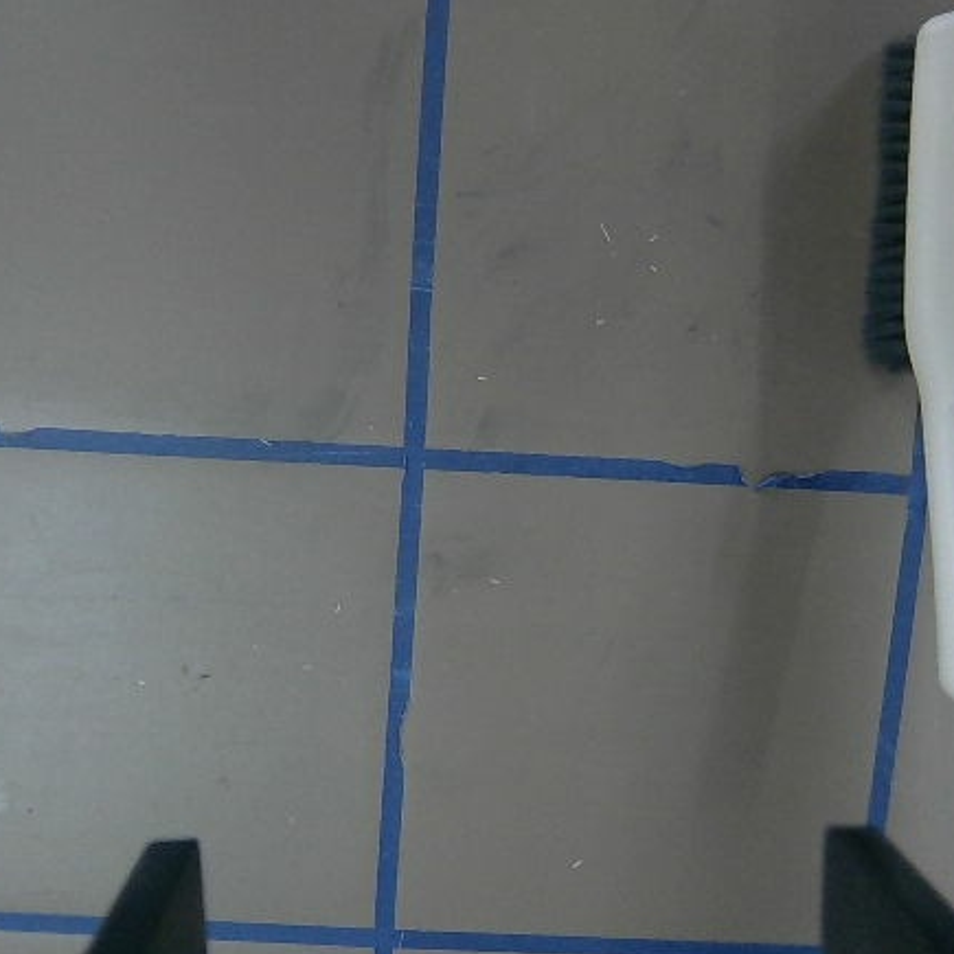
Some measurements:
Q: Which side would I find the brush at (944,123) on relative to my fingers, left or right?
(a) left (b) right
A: b
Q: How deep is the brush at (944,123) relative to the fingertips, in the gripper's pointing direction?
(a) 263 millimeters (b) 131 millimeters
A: a
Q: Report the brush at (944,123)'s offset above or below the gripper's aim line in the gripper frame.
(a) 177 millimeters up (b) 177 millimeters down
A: a
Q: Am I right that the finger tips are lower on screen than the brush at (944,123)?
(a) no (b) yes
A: b
